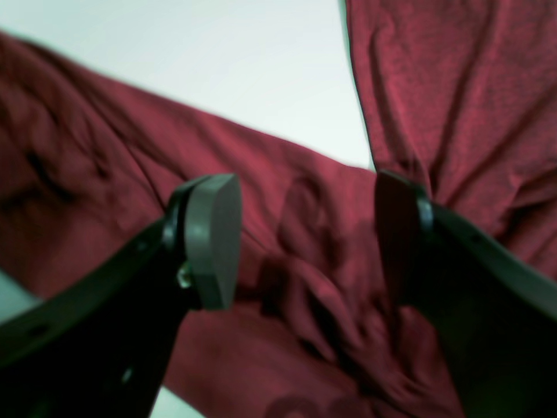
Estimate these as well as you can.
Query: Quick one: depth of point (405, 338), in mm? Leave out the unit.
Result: 194
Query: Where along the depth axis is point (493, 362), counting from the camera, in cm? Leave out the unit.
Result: 6.0
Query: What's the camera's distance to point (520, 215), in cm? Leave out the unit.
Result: 19.1
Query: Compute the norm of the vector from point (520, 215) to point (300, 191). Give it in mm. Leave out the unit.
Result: 142
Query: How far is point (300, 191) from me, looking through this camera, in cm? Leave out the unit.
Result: 21.6
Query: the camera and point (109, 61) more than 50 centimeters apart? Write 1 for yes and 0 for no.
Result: 0
